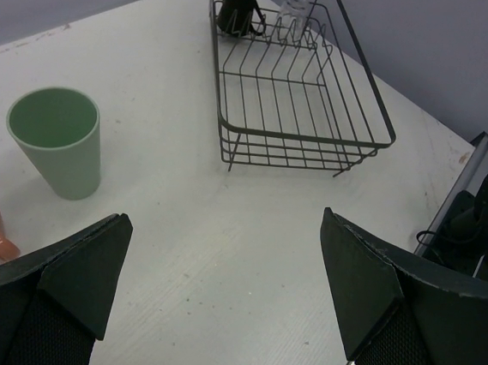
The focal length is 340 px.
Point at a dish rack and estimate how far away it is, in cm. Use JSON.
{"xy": [299, 106], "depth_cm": 61.5}
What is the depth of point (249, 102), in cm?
59.2
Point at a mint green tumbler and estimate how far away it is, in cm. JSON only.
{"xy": [54, 122], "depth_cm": 39.0}
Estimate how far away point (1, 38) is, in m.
0.56
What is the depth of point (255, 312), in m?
0.41
